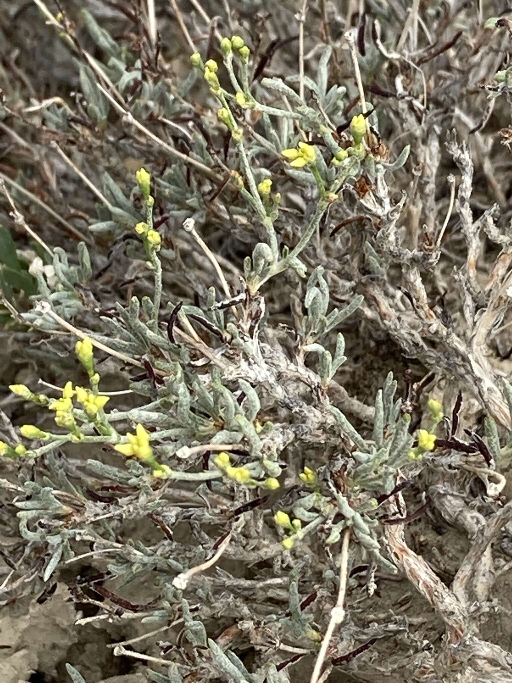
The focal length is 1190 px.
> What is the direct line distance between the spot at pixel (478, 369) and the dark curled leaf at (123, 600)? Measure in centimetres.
about 6.3 centimeters
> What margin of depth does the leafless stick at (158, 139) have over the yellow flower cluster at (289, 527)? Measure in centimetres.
about 3.9 centimeters
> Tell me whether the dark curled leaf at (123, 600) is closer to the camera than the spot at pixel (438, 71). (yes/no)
yes
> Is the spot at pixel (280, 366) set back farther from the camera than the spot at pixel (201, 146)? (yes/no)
no
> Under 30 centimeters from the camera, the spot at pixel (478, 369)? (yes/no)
yes
